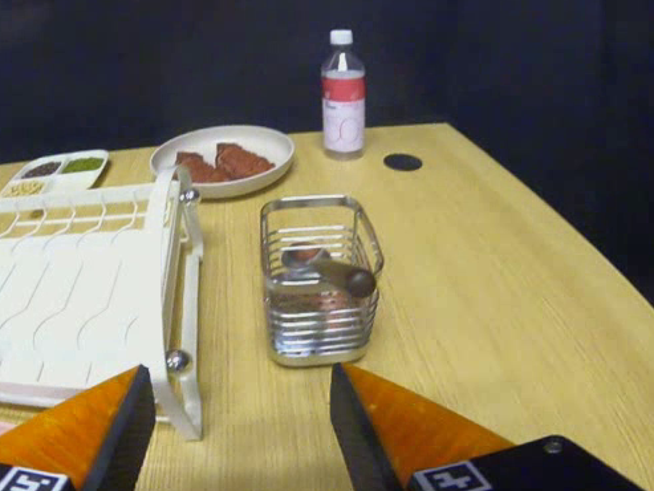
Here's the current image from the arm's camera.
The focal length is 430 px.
Comparing how far the surface at (571, 299) and the small divided dish near (60, 170) are from the camera, the nearer is the surface at (571, 299).
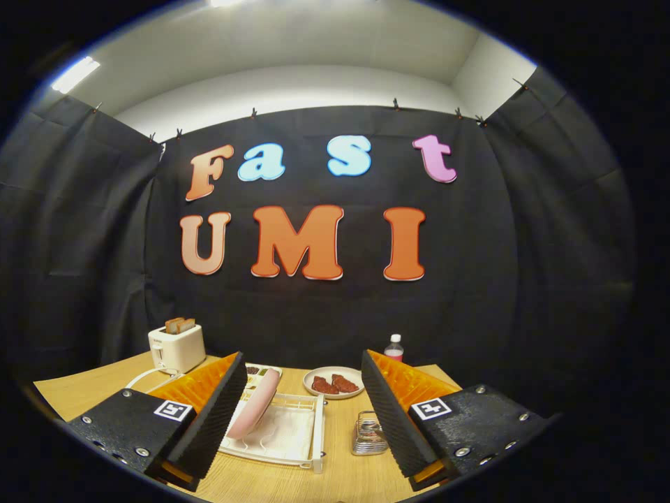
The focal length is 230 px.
Comparing how far the surface at (169, 154) and the white toaster near (176, 347) are from the camera, the nearer is the white toaster near (176, 347).
